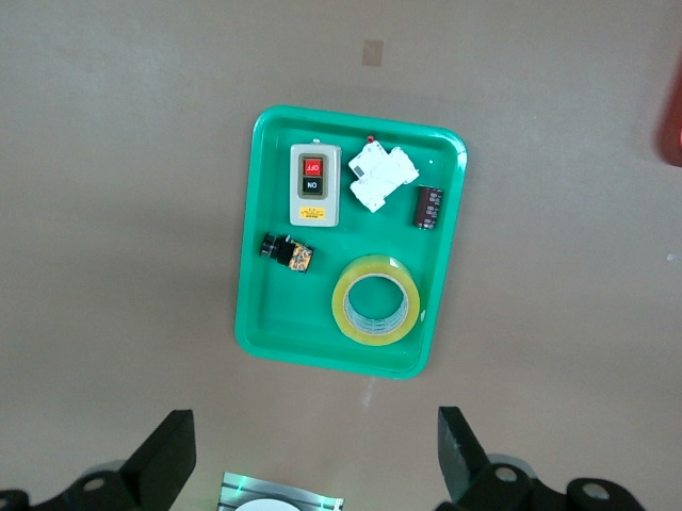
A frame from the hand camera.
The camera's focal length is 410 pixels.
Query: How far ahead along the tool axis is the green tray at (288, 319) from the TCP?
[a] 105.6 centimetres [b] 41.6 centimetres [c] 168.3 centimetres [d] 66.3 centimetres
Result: [b] 41.6 centimetres
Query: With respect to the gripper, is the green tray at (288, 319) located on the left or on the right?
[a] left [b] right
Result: [a] left
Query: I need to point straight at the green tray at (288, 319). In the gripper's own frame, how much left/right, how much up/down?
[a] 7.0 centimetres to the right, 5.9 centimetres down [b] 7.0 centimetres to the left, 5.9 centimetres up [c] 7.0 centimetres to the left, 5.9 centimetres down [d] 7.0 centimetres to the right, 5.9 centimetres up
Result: [c] 7.0 centimetres to the left, 5.9 centimetres down
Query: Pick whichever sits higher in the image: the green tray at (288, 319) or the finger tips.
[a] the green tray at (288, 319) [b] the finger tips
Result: [a] the green tray at (288, 319)
